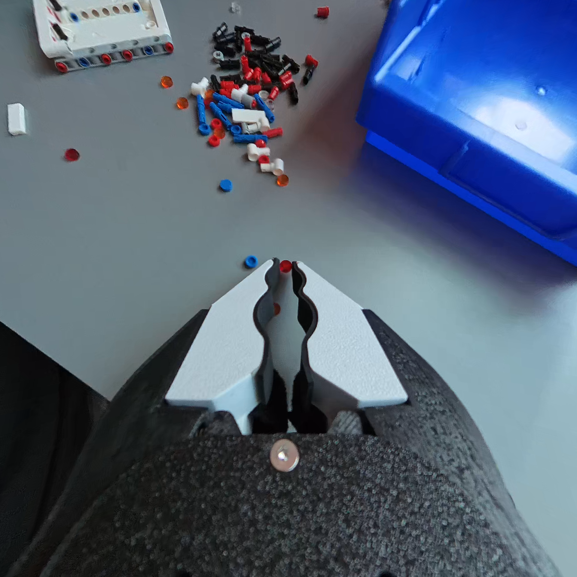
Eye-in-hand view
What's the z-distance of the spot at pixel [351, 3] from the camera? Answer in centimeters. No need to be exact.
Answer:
Maybe 22 centimeters.
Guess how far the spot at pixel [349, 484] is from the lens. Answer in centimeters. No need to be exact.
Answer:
I'd estimate 5 centimeters.
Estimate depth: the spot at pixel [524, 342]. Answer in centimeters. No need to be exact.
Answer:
It's about 15 centimeters away.
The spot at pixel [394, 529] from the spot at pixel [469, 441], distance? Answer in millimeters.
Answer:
About 29 millimeters apart.
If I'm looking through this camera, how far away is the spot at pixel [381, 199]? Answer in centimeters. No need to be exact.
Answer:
Estimated at 17 centimeters.
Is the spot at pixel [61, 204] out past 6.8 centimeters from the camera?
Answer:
Yes
